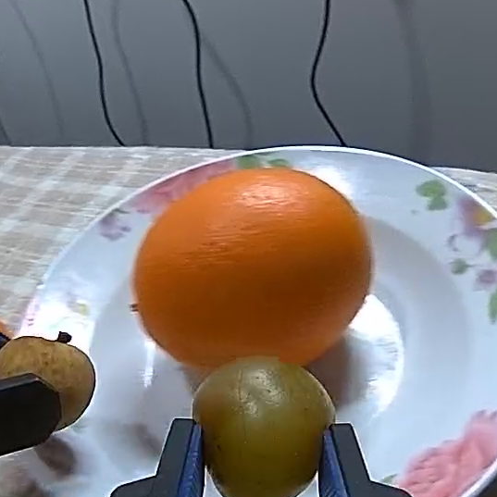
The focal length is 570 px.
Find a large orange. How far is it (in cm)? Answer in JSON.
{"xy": [253, 264], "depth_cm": 15.5}
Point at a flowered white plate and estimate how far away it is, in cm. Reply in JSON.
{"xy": [433, 372], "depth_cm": 17.5}
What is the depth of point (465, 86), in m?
0.402
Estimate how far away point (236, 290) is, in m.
0.156
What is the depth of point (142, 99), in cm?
53.5
